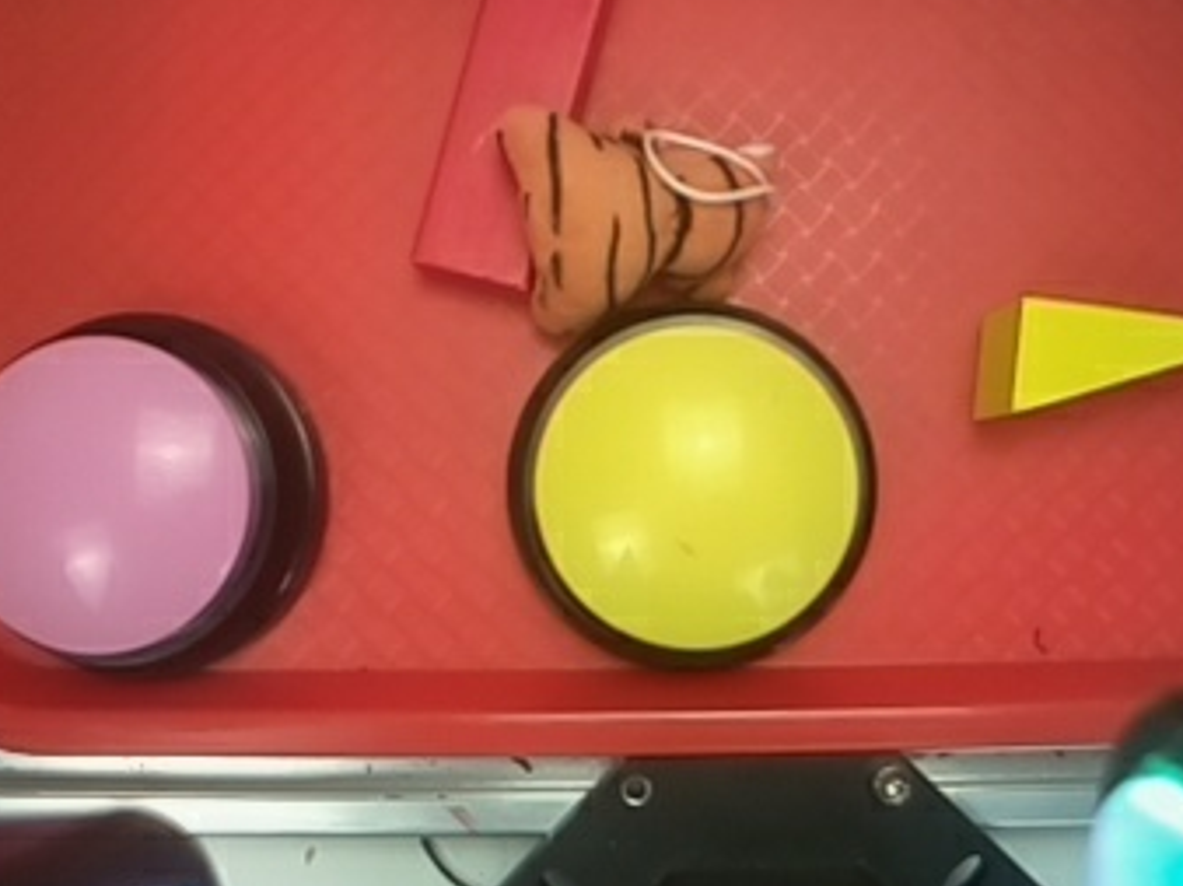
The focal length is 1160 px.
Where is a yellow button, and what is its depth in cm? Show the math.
Position in the image: (698, 450)
Edge pixels: (516, 488), (869, 488)
Apparent size = 869 - 516 = 353 px
Actual size ≈ 7.8 cm
Depth = focal length * actual size / apparent size = 1160 * 7.8 / 353 = 25.6 cm
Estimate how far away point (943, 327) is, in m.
0.290
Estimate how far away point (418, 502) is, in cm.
28.4
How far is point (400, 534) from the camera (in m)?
0.284
